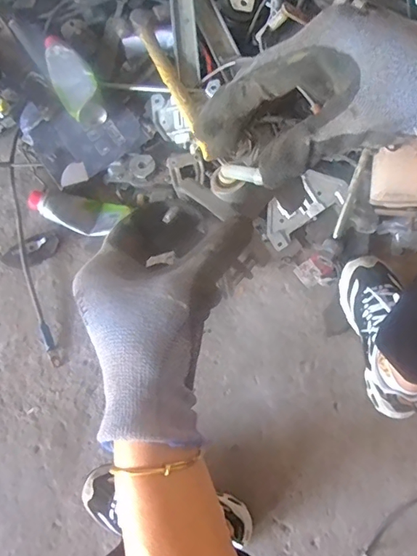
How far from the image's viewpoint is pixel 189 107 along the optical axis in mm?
802

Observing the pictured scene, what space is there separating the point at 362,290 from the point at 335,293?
7.4 centimetres

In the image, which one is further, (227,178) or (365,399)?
(365,399)

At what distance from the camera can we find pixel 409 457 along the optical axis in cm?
76.8

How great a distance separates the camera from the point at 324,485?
0.757 meters

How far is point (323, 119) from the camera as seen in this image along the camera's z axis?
252 millimetres

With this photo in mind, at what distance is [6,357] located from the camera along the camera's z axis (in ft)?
2.653

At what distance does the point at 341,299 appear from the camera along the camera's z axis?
31.81 inches

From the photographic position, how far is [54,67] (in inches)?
33.56

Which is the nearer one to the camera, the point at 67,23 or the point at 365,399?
the point at 365,399

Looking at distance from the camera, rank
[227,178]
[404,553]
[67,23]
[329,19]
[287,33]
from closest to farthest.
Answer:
1. [329,19]
2. [227,178]
3. [404,553]
4. [287,33]
5. [67,23]

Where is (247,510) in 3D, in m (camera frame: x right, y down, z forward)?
(0.061, 0.363, 0.730)

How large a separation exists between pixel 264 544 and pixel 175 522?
0.596 m

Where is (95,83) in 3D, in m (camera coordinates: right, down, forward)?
(-0.198, -0.340, 0.818)

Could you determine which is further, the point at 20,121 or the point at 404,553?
the point at 20,121

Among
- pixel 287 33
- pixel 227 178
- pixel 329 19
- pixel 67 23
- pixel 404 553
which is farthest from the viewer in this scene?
pixel 67 23

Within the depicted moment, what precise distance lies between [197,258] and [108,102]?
0.687 meters

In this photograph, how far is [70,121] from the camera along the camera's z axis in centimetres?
86.3

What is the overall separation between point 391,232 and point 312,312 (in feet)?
0.660

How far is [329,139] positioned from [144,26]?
741 mm

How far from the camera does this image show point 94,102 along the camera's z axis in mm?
809

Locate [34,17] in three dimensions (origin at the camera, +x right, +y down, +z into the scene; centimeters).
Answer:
(-34.5, -51.5, 92.7)

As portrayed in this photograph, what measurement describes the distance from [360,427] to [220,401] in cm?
23.7
